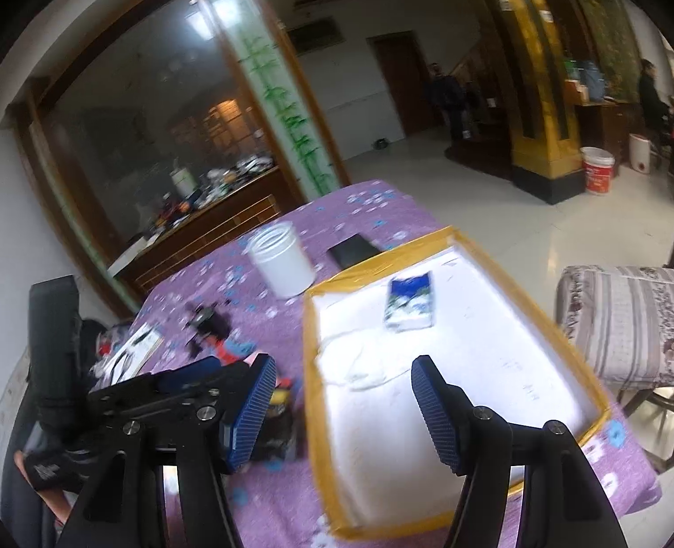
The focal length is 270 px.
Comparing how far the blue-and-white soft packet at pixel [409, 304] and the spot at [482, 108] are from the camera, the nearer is the blue-and-white soft packet at pixel [409, 304].
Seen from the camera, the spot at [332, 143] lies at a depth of 1.31 metres.
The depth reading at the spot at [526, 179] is 1.70 metres.
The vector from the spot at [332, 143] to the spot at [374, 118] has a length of 3.37 metres.
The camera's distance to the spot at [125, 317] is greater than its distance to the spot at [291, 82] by 0.32 metres.
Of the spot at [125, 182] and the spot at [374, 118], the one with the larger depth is the spot at [374, 118].
